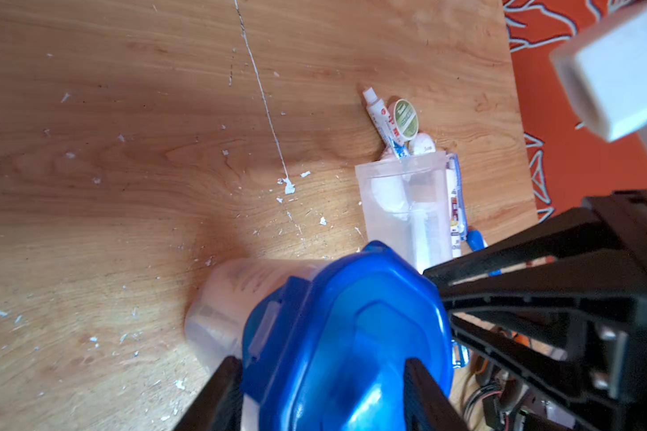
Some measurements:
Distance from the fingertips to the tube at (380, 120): 26.0 cm.
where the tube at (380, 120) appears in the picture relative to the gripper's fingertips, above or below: Above.
